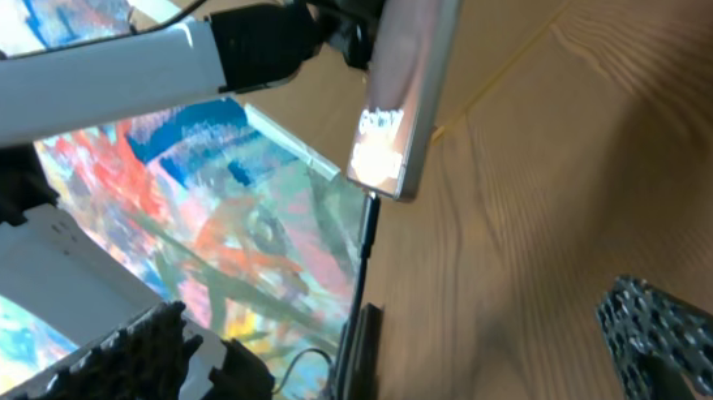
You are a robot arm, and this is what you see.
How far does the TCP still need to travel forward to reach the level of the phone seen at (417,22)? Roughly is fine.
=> about 11 centimeters
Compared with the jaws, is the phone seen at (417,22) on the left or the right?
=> right
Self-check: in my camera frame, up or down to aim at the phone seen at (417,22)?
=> up
